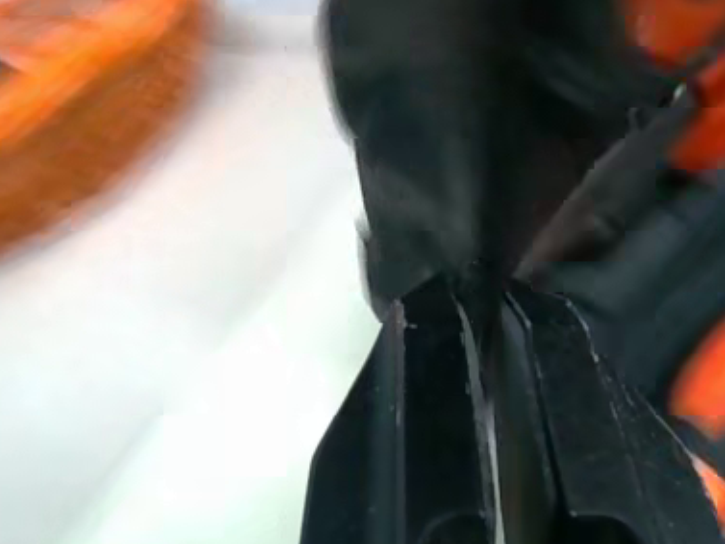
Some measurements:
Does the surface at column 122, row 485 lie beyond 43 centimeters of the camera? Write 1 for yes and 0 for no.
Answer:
0
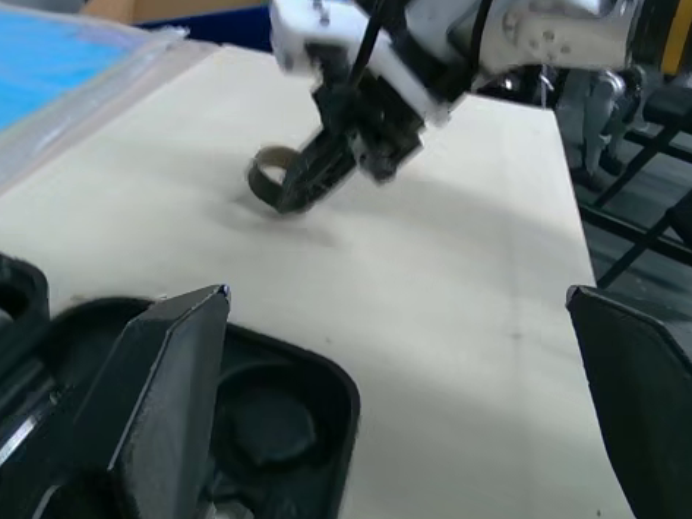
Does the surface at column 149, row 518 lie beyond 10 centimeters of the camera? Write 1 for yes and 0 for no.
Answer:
0
